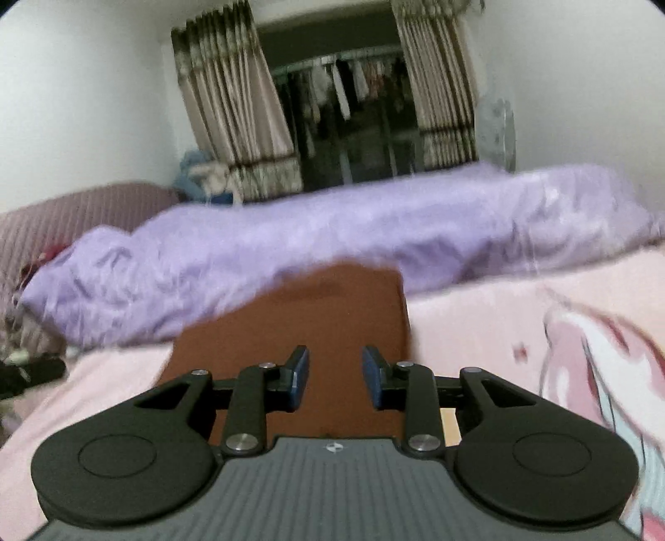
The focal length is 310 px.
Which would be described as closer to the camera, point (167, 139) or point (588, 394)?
point (588, 394)

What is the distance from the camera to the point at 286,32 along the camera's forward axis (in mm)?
2165

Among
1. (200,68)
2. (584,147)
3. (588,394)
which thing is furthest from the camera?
(200,68)

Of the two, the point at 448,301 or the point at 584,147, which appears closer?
the point at 448,301

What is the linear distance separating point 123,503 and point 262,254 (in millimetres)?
706

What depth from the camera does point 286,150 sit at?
7.426 feet

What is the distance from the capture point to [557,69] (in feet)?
3.558

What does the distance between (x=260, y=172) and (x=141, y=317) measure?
1.914 meters

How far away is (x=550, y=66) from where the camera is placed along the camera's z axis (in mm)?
1131

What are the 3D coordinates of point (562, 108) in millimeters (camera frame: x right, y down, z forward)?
(1312, -968, 1213)

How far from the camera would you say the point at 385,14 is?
2.018 metres

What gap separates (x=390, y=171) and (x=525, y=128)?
64.03 inches

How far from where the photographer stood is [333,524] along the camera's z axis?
0.036 metres

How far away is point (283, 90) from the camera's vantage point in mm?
2660

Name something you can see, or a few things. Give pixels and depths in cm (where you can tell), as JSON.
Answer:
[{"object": "hanging clothes", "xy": [350, 87], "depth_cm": 261.2}, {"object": "rust-brown cloth", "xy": [324, 316]}, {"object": "lilac garment", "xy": [324, 246]}, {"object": "pink bed", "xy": [477, 316], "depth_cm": 41.3}]

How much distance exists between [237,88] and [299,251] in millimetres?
2144

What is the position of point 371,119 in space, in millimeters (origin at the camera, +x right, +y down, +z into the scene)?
(394, -1636, 2898)

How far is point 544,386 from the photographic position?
0.261 meters
